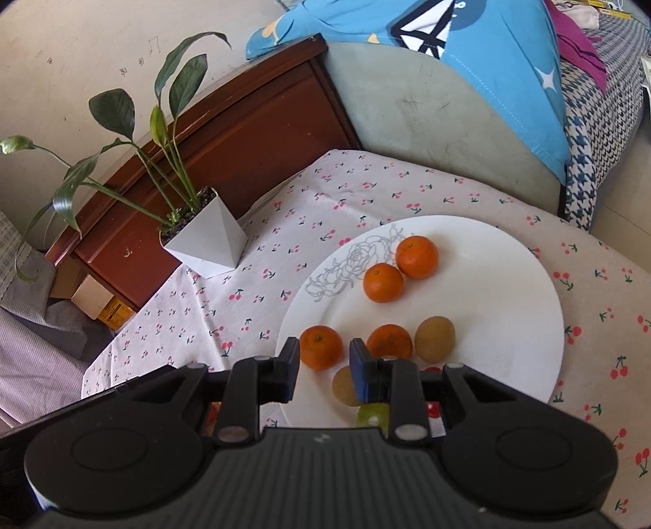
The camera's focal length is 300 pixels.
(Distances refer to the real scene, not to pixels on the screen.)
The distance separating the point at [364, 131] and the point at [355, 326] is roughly 14 inches.
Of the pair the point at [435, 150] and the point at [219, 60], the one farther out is the point at [219, 60].
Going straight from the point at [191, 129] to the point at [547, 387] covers 17 inches.
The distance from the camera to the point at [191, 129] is 13 inches.
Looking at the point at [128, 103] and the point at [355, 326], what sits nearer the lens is the point at [355, 326].
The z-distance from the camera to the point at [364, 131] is 17 inches.
